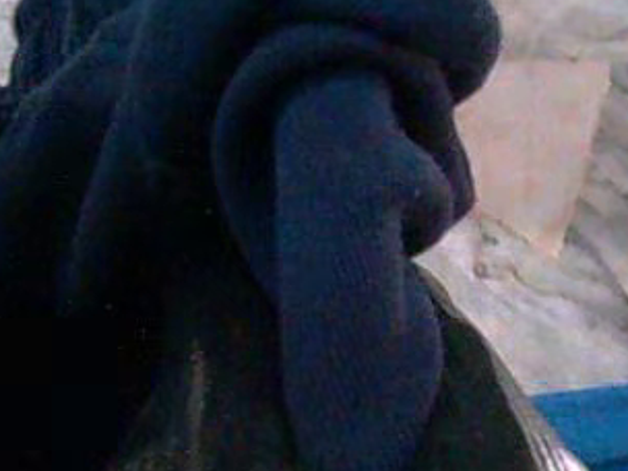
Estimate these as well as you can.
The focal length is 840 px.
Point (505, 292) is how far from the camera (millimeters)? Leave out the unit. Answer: 1014
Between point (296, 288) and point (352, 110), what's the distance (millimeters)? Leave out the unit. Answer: 15
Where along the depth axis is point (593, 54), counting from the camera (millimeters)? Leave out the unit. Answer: 1181
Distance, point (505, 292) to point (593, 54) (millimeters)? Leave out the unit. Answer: 384
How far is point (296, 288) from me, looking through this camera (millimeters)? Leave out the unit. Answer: 62
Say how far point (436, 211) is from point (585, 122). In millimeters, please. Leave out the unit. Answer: 1137
